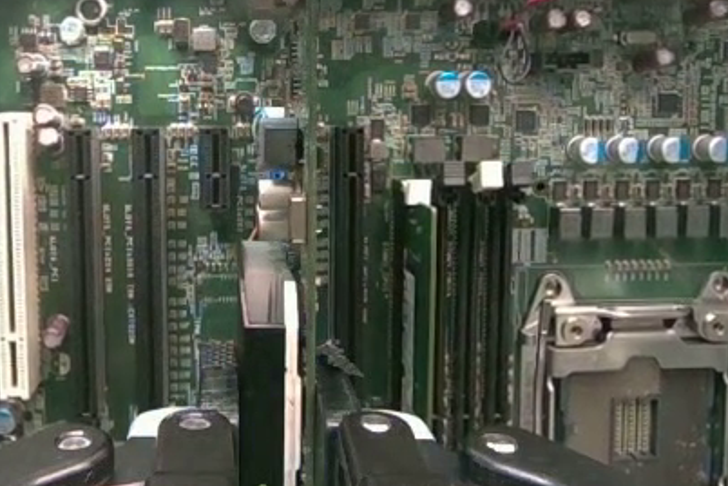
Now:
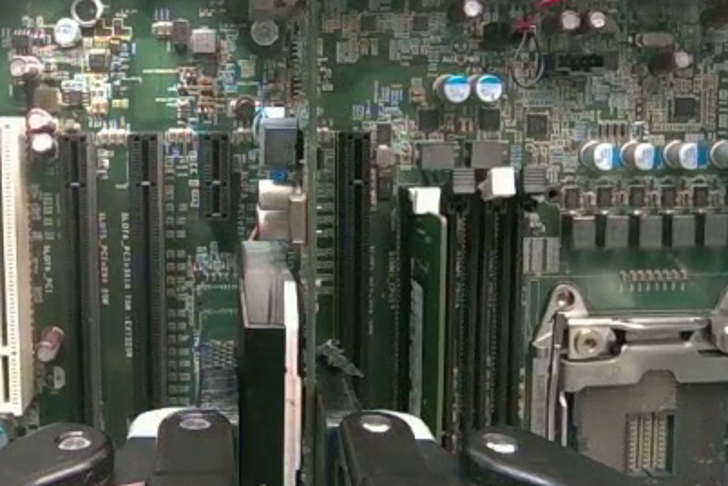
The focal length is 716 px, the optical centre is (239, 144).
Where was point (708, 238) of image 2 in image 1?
[691, 229]
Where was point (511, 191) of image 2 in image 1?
[500, 183]
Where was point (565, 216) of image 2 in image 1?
[553, 208]
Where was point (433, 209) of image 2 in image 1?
[424, 200]
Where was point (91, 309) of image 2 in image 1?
[95, 297]
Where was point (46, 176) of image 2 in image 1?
[52, 169]
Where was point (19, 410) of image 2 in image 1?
[26, 395]
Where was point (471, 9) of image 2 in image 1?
[462, 9]
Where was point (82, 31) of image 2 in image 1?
[86, 30]
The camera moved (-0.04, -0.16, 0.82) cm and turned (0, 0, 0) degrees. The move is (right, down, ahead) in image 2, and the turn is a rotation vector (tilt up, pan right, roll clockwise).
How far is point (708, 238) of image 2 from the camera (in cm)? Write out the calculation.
In image 1: (691, 229)
Lens distortion: too large to triangulate
Estimated depth ≈ 21.7 cm
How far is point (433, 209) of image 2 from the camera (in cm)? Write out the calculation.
In image 1: (424, 200)
Lens distortion: small
With the camera's turn undone = (424, 200) rotated by (0, 0, 0) degrees = (424, 200)
Shift in x = 424 - 433 = -9 px, too small to triangulate
Estimated depth ≈ 19.7 cm
